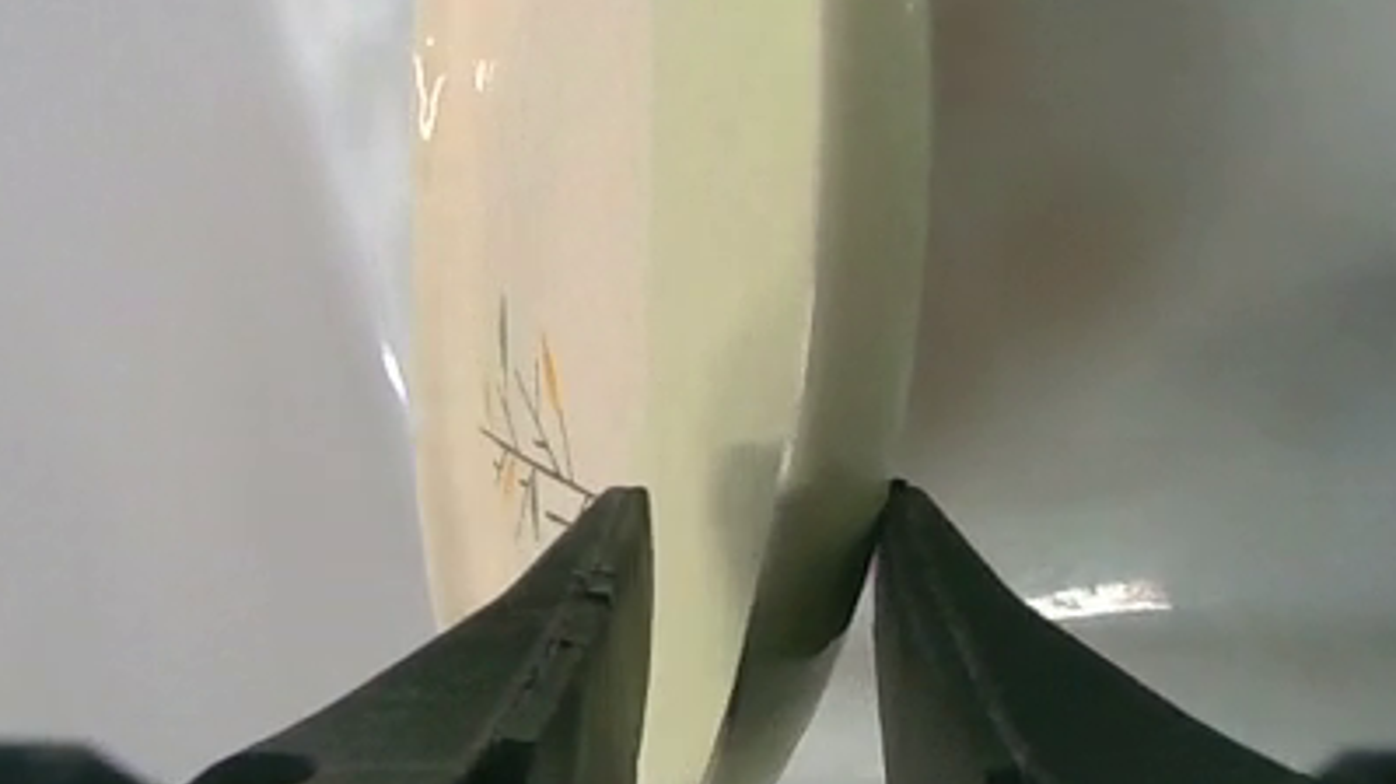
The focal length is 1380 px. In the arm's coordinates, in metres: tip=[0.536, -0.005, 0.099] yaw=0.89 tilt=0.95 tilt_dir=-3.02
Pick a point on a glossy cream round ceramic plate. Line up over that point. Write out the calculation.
Glossy cream round ceramic plate: at (607, 82)
Going straight down, the gripper lands at: (761, 517)
Gap right in the image ≈ -0.057 m
Gap up in the image ≈ 0.042 m
Image right, in the arm's axes = (cos(yaw), sin(yaw)) = (cos(0.89), sin(0.89)) = (0.629, 0.777)
Image up, in the arm's axes = (-sin(yaw), cos(yaw)) = (-0.777, 0.629)
Move = gap right · image right + gap up · image up = -0.057 · (0.629, 0.777) + 0.042 · (-0.777, 0.629) = (-0.068, -0.018) m
Target = tip + move = (0.536, -0.005) + (-0.068, -0.018) = (0.468, -0.023) m
Distance to move = √((-0.068)² + (-0.018)²) = 0.070 m
Lined up already (within 0.02 m)? 0.070 ≥ 0.02, so no
